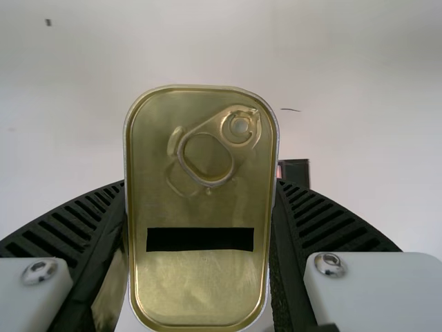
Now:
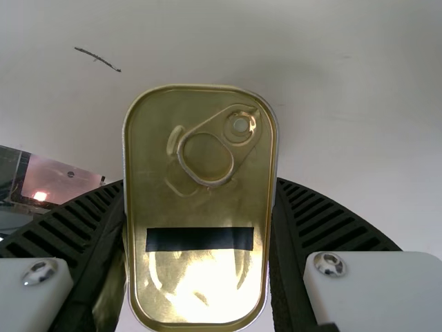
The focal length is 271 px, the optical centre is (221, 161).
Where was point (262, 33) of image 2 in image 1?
[342, 73]
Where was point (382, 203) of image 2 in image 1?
[421, 122]
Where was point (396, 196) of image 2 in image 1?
[426, 116]
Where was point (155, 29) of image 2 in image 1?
[305, 90]
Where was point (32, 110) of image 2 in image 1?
hidden
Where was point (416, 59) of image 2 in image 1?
[406, 54]
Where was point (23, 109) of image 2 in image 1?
hidden
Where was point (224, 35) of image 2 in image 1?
[329, 81]
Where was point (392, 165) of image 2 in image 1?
[417, 103]
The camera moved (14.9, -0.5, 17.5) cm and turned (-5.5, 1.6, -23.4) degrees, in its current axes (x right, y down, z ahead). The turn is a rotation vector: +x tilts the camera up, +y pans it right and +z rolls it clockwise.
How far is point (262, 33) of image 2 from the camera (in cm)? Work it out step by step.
Same point in image 1: (342, 73)
Lens distortion: small
Corrected for the turn = (342, 73) rotated by (5.5, -1.6, 23.4) degrees = (367, 101)
Shift in x = 367 − 262 = 105 px
Pixels from centre = 367 − 221 = 146 px
Depth = (focal length × move right − pixels from centre × move ahead) / shift = (271 × 14.9 − 146 × 17.5) / 105 = (4037.9 − 2555) / 105 = 1482.9 / 105 = 14.1 cm
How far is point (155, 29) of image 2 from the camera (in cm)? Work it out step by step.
Same point in image 1: (305, 90)
Lens distortion: small
Corrected for the turn = (305, 90) rotated by (5.5, -1.6, 23.4) degrees = (326, 102)
Shift in x = 326 − 155 = 171 px
Pixels from centre = 326 − 221 = 105 px
Depth = (focal length × move right − pixels from centre × move ahead) / shift = (271 × 14.9 − 105 × 17.5) / 171 = (4037.9 − 1837.5) / 171 = 2200.4 / 171 = 12.9 cm
